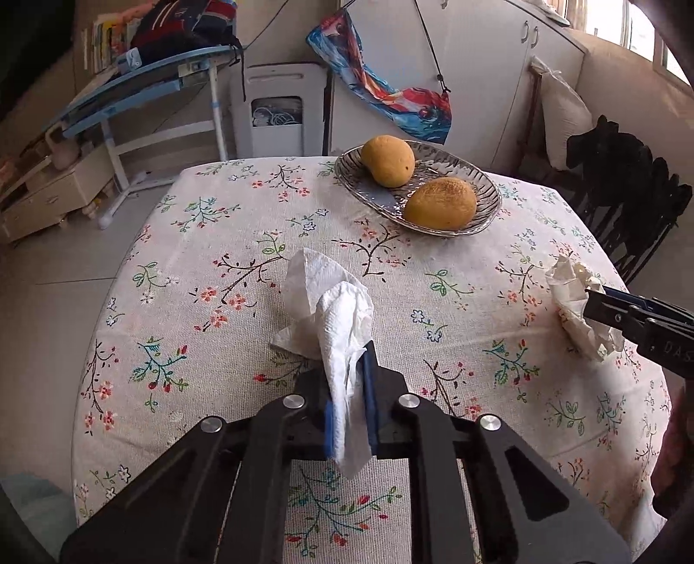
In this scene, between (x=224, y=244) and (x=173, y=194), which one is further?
(x=173, y=194)

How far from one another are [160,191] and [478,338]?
1309 millimetres

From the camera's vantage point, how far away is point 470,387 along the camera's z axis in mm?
120

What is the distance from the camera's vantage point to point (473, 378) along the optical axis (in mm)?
123

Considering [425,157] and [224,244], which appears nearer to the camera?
[224,244]

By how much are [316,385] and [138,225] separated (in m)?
1.129

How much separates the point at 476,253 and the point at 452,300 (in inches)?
2.15

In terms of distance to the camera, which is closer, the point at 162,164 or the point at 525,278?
the point at 525,278

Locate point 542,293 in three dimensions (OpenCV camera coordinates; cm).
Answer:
(15.1, 0.8, 16.4)

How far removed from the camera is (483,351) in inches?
5.24

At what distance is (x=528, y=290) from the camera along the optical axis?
0.164 meters

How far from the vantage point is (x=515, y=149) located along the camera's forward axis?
0.989 meters

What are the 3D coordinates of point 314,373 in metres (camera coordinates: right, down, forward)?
(-0.011, 0.034, 0.095)

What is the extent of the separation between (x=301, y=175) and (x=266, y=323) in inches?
5.74

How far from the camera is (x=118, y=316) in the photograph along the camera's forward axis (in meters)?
0.121

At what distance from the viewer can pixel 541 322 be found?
14.7cm

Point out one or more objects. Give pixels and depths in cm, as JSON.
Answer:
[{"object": "white paper towel", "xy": [334, 321], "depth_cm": 10.3}]

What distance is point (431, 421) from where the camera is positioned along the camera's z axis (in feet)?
0.218
